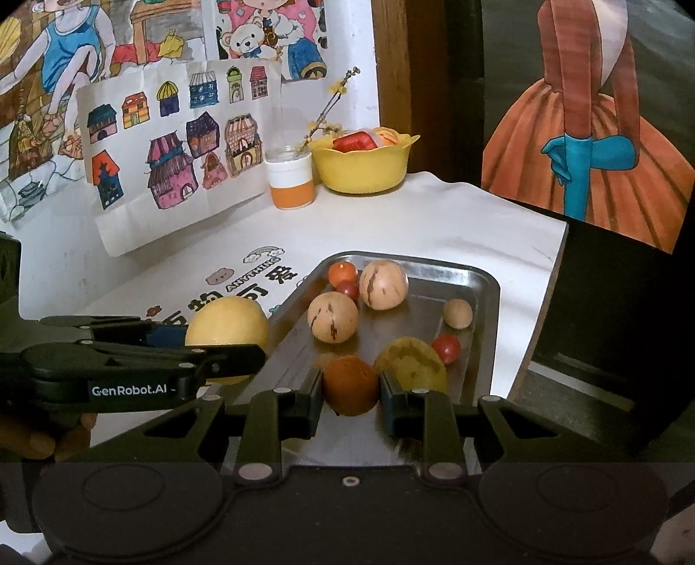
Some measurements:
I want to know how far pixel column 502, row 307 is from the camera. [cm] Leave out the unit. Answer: 31.2
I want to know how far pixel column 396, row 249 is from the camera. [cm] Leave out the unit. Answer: 42.4
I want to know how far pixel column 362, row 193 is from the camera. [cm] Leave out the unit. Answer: 57.7
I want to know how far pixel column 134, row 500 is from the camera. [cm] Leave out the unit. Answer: 3.9
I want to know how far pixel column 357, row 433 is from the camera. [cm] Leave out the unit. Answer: 21.7
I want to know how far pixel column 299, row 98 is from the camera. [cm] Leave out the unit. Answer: 54.2
